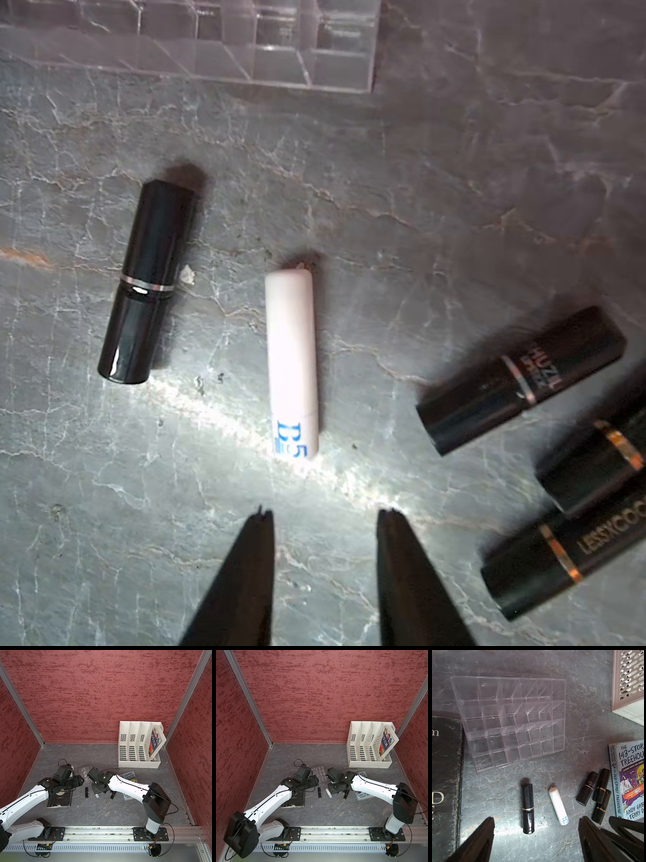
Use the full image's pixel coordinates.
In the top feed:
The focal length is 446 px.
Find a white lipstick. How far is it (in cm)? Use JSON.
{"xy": [290, 365], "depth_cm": 17.1}
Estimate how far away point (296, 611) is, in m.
0.195
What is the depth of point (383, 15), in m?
0.170
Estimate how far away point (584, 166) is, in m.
0.168
